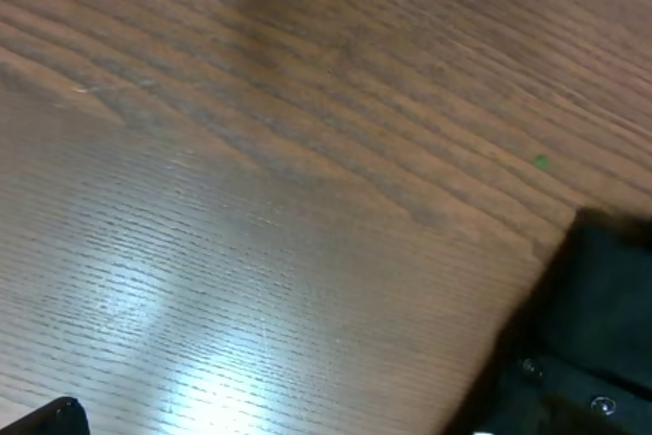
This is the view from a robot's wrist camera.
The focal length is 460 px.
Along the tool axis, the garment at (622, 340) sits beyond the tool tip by 0.140 m.
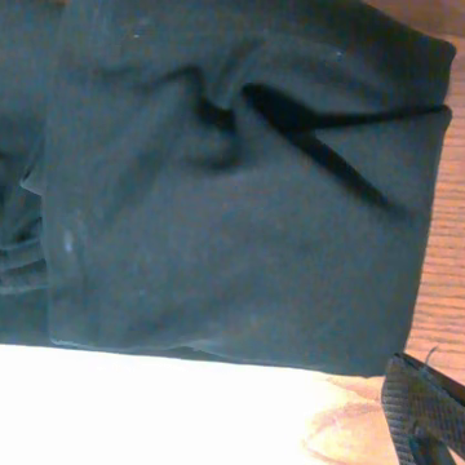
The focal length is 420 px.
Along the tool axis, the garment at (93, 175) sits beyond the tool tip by 0.118 m.
